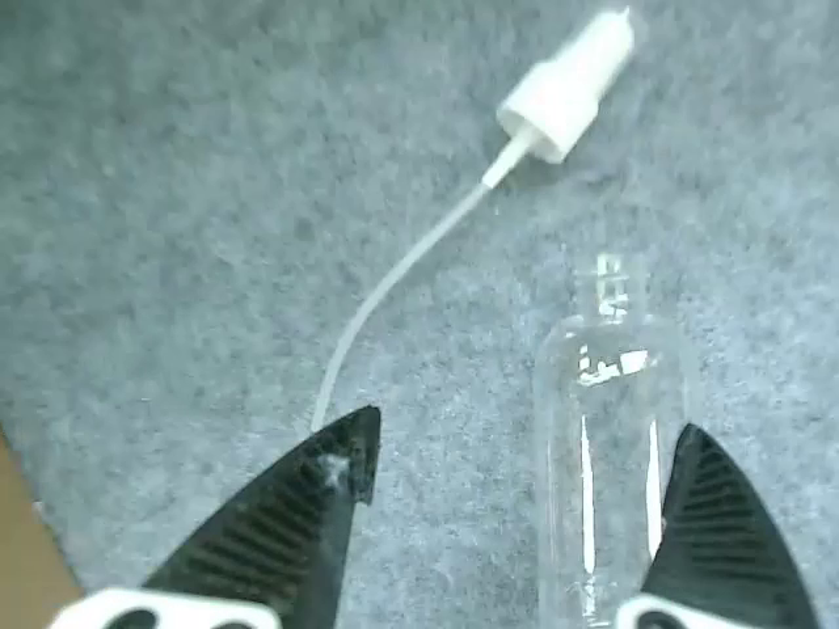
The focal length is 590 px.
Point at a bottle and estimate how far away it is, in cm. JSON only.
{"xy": [610, 389], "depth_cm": 17.5}
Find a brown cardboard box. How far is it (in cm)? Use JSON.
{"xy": [39, 583], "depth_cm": 17.1}
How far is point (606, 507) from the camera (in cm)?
17.7
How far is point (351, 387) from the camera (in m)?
0.177
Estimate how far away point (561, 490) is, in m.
0.177
